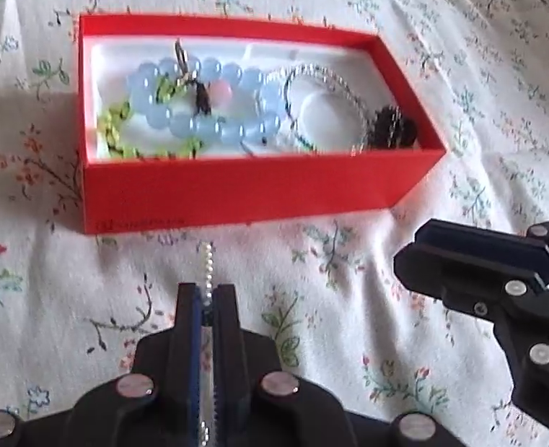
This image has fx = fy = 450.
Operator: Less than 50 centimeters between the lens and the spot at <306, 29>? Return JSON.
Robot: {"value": true}
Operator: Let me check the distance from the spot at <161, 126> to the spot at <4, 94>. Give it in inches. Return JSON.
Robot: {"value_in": 4.0}
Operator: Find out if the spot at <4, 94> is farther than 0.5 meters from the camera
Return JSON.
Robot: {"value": false}
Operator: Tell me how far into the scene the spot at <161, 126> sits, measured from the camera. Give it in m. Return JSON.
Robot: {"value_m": 0.182}
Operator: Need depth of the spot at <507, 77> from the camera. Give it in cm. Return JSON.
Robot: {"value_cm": 39.5}
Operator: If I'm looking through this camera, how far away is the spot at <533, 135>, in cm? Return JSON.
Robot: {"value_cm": 36.2}
